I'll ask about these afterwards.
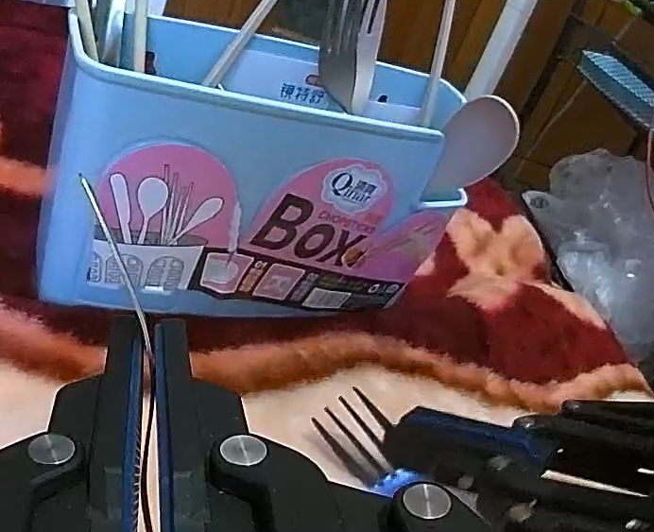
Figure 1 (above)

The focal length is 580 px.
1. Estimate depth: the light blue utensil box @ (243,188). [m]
~0.208 m.
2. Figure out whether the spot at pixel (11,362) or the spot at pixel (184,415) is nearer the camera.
The spot at pixel (184,415).
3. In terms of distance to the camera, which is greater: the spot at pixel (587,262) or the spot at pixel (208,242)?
The spot at pixel (587,262).
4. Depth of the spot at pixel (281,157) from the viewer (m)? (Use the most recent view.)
~0.204 m.
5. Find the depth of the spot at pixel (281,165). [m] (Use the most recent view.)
~0.207 m.
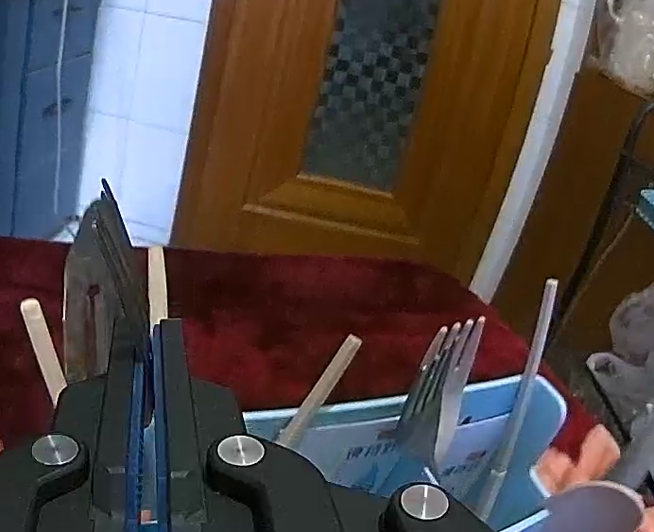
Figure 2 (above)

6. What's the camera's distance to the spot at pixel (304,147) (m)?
~1.446 m.
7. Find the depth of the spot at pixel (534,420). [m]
~0.242 m.
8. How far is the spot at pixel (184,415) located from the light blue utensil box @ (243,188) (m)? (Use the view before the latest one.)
~0.131 m.
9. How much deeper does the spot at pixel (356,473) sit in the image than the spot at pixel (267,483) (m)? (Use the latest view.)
~0.143 m.
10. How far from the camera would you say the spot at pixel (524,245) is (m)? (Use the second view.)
~1.445 m.
